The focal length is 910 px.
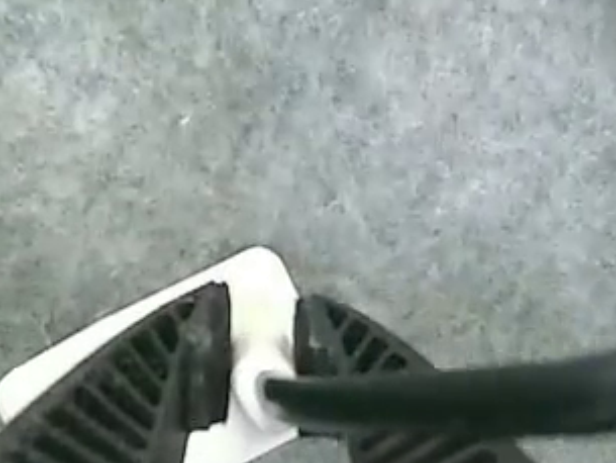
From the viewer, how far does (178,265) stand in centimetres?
15.8

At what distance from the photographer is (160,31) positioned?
0.508ft

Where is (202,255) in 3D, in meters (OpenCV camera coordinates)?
(-0.018, 0.004, 0.158)

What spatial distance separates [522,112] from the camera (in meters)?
0.163

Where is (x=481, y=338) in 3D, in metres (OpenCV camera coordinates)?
(0.031, 0.019, 0.165)

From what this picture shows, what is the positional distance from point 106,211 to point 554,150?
0.080 m

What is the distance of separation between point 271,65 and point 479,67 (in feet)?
0.123

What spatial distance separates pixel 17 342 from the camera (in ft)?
0.511

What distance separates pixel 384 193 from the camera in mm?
161

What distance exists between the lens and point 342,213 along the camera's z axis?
0.160 m

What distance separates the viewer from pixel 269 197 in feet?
0.521

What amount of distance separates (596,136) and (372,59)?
4.4cm

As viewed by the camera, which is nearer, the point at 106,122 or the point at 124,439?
the point at 124,439

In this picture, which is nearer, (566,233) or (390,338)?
(390,338)

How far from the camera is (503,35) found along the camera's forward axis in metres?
0.162

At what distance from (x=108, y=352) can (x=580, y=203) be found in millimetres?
93

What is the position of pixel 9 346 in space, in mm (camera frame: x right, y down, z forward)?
(-50, 19, 156)

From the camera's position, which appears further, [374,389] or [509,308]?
[509,308]

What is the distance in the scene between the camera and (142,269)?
0.157m

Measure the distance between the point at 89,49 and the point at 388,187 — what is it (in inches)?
2.23

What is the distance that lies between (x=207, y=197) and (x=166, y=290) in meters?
0.017
